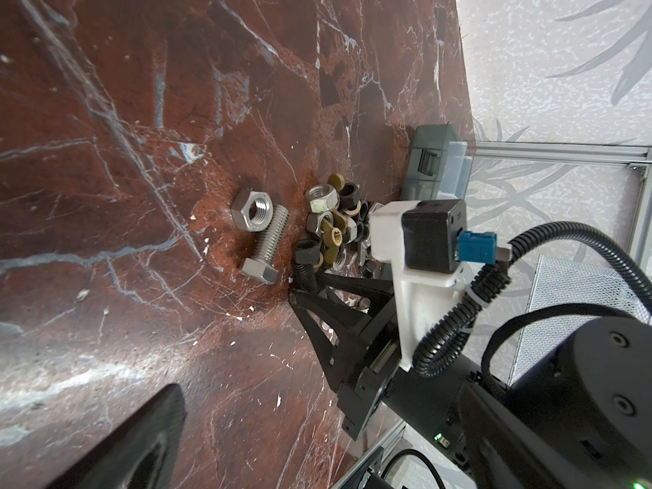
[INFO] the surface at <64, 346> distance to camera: 4.6 in
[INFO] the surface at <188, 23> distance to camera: 5.1 in
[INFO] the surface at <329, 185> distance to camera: 8.8 in
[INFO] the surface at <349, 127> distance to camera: 10.1 in
